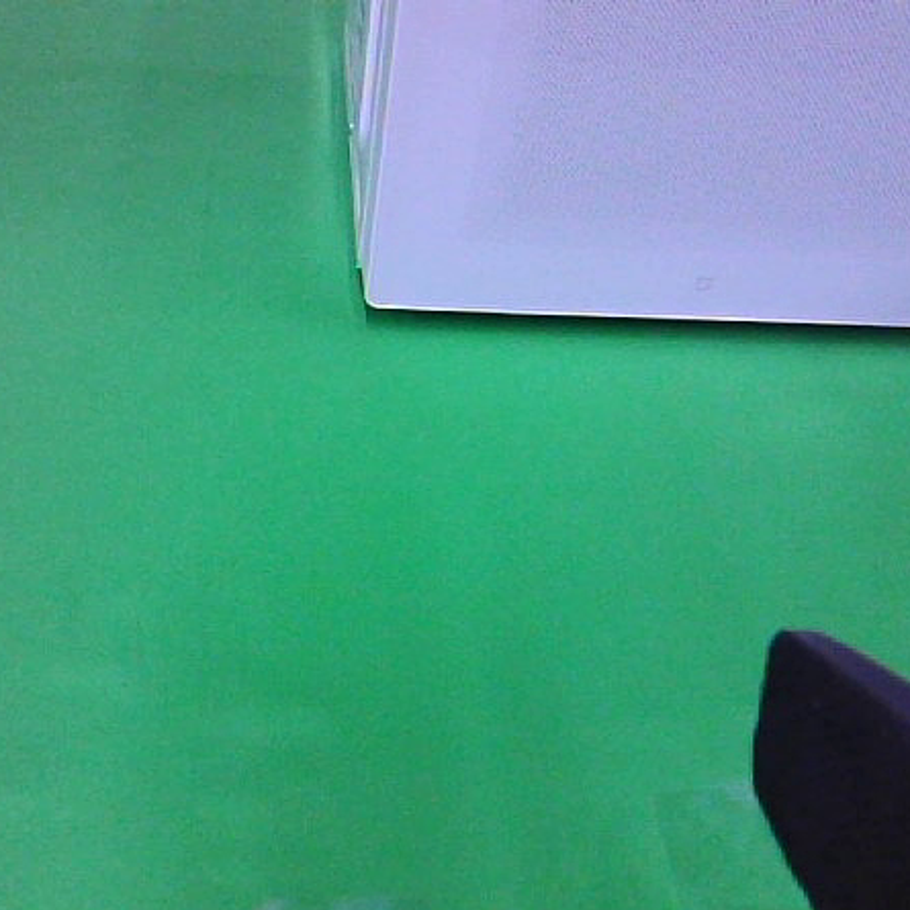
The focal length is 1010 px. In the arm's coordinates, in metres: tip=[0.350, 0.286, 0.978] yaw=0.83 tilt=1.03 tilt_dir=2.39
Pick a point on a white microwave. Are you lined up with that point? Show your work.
White microwave: at (804, 162)
Going straight down, the gripper lands: below the picture
Offset right in the picture ≈ 0.207 m
Offset up in the picture ≈ 0.335 m
Picture right, in the arm's axes = (cos(yaw), sin(yaw)) = (cos(0.83), sin(0.83)) = (0.675, 0.738)
Picture up, in the arm's axes = (-sin(yaw), cos(yaw)) = (-0.738, 0.675)
Move = offset right × picture right + offset up × picture up = 0.207 × (0.675, 0.738) + 0.335 × (-0.738, 0.675) = (-0.108, 0.379) m
Target = tip + move = (0.350, 0.286) + (-0.108, 0.379) = (0.242, 0.665) m
Length of the move = √((-0.108)² + 0.379²) = 0.394 m
Lined up (within 0.02 m)? 0.394 ≥ 0.02, so no
